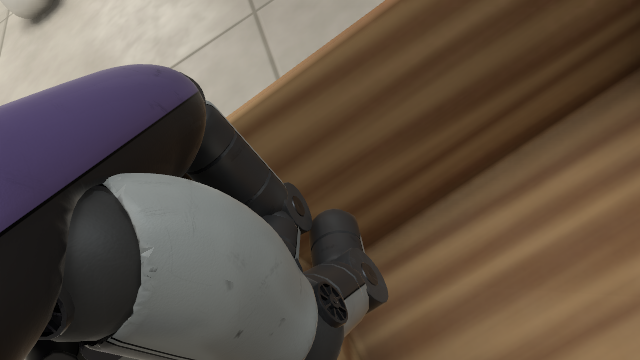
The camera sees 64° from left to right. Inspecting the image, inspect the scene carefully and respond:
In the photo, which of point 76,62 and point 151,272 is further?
point 76,62

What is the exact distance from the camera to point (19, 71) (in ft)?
3.497

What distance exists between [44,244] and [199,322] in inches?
1.76

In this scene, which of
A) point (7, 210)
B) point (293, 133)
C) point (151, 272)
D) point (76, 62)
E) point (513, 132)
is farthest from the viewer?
point (76, 62)

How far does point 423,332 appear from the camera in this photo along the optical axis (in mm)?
411

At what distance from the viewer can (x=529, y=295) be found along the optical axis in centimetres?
38.8

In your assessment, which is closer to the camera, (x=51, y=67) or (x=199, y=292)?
(x=199, y=292)

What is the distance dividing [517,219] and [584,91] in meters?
0.121

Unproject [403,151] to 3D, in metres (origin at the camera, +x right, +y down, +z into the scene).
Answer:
(0.064, -0.022, 0.393)

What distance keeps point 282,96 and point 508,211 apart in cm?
22.6

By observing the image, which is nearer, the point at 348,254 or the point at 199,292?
the point at 199,292

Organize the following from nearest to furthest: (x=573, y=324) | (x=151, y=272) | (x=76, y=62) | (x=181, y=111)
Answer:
(x=151, y=272) < (x=181, y=111) < (x=573, y=324) < (x=76, y=62)

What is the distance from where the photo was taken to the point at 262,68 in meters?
0.689

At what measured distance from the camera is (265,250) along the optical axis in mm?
148

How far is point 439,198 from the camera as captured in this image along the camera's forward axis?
45.7 centimetres

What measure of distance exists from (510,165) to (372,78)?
183 mm

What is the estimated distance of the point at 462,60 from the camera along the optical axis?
349 millimetres

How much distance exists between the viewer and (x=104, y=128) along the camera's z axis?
139 millimetres

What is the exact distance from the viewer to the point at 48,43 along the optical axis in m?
1.066

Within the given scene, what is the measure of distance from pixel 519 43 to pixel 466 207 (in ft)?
0.488

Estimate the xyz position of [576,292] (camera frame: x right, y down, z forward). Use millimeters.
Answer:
(187, 82, 374)

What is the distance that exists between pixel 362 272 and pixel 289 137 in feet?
0.440

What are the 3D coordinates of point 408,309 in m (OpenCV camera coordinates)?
(0.073, 0.107, 0.426)
